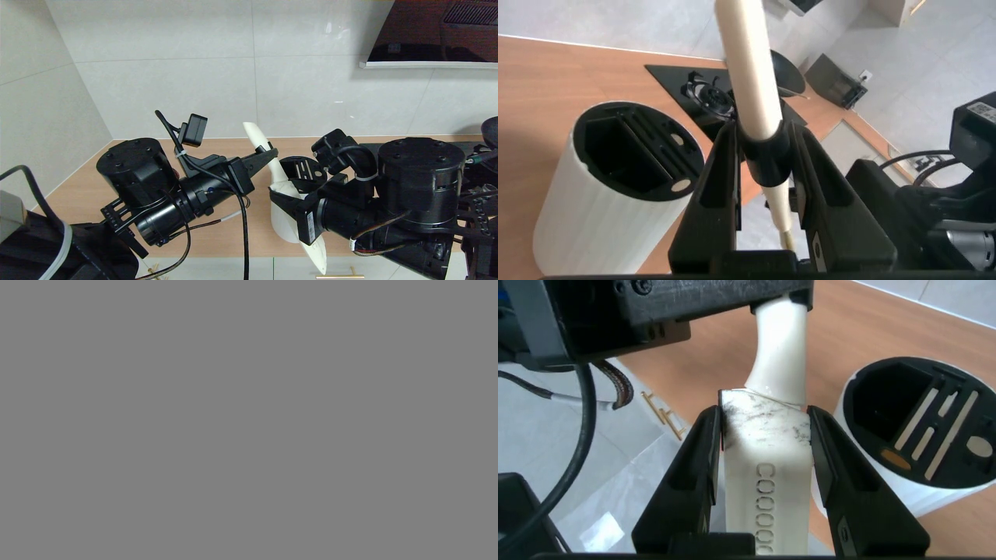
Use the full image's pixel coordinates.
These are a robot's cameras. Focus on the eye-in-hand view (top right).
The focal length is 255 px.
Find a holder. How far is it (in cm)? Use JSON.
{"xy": [607, 194], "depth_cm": 22.6}
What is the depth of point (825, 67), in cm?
183.0
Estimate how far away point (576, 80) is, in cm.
56.7
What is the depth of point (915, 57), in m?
1.863
